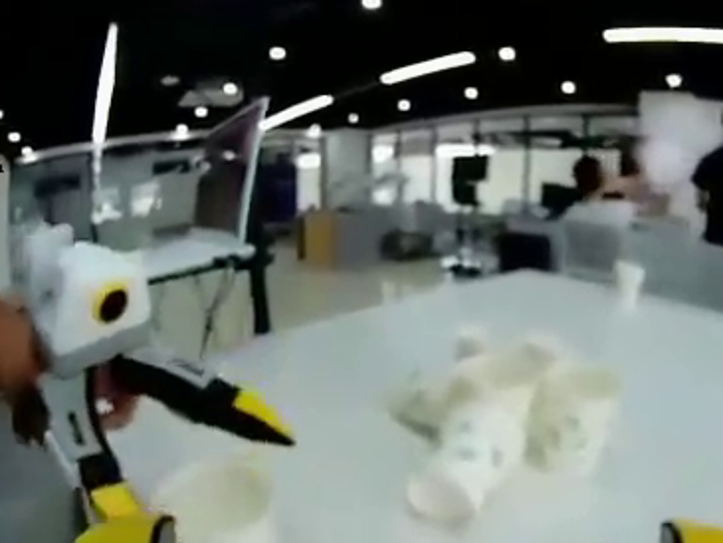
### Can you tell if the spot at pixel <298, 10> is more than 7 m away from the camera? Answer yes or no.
no

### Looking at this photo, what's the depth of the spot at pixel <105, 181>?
Maybe 5.12 m.

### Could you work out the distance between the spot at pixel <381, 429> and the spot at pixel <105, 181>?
They're about 6.18 m apart.

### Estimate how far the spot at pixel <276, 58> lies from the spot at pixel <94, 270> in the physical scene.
approx 4.89 m

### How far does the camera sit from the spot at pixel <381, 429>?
About 0.40 m from the camera.

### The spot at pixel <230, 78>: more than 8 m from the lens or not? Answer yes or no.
no

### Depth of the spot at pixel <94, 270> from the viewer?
The depth is 0.20 m.

